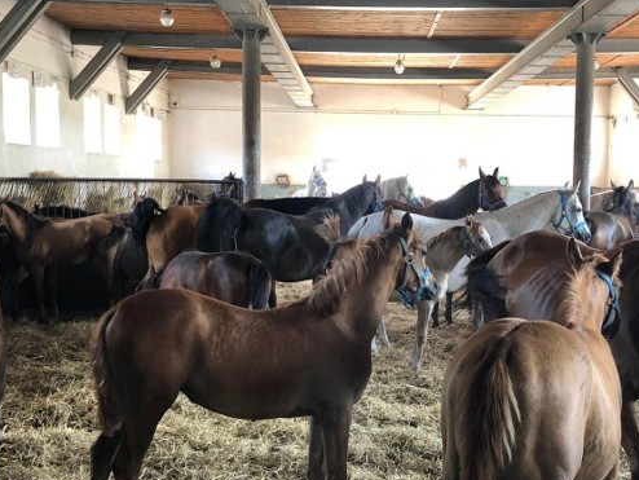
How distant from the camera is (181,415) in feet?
16.1

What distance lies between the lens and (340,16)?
13645 millimetres

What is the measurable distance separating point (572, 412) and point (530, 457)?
0.62 feet

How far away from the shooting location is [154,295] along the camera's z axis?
10.3 ft

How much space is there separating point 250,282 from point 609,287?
3.23 m

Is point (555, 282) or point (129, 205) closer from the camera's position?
point (555, 282)

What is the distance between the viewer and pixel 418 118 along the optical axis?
23.3 m

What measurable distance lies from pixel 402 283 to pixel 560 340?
1657 millimetres

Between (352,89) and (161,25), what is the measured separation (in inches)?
348

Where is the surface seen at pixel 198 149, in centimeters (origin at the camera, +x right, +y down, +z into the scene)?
(-385, -287, 2376)

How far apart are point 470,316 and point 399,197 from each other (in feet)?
16.5

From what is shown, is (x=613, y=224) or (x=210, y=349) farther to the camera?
(x=613, y=224)

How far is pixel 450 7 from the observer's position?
11.3 metres

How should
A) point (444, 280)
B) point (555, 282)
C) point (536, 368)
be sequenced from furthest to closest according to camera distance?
1. point (444, 280)
2. point (555, 282)
3. point (536, 368)

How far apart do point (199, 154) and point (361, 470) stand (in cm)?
2062

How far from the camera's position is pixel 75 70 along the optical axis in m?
16.2

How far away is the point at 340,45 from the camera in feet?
51.9

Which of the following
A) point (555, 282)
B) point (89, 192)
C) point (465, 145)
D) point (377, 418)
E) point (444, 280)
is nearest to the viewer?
point (555, 282)

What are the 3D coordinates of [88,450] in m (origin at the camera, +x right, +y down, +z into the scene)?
(-1.37, 1.26, 4.29)

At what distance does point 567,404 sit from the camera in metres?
1.99

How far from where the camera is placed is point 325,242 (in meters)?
8.74

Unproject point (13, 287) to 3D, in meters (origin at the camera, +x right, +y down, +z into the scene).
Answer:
(-3.42, 0.55, 8.32)

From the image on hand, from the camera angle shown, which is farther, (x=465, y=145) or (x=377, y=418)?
(x=465, y=145)
